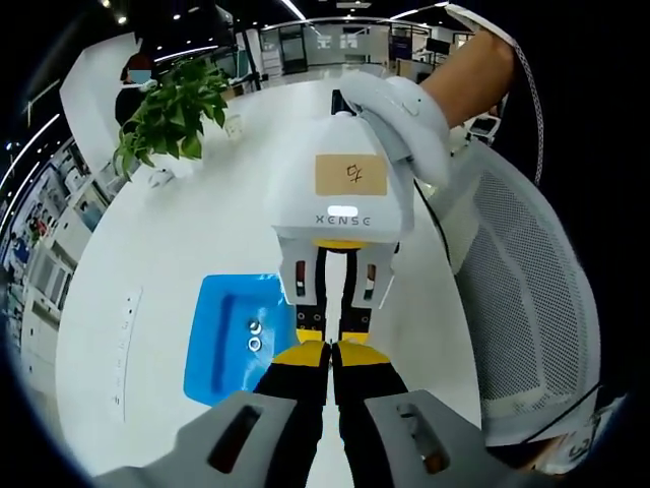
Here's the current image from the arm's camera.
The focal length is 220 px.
Input: Find the real distance, not the image one, between the spot at pixel [331, 144] and the spot at pixel [250, 269].
Output: The distance is about 28.8 centimeters.
Input: the camera and the spot at pixel [209, 279] less than 15 centimeters apart?
Output: no
Input: Which has the larger depth value, the spot at pixel [336, 262] or the spot at pixel [302, 93]?
Output: It would be the spot at pixel [302, 93].
Input: Which of the spot at pixel [250, 269] and the spot at pixel [331, 144] is at the front, depth-wise?
Output: The nearer one is the spot at pixel [331, 144].
Input: What's the depth to the spot at pixel [184, 320]?
Output: It's about 27.0 centimeters away.
Input: I'd like the distance from the camera to the spot at pixel [339, 305].
Output: Estimated at 27.5 centimeters.
Input: What is the direct line distance between the spot at pixel [339, 305] and the spot at pixel [302, 93]?
Output: My estimate is 122.2 centimeters.
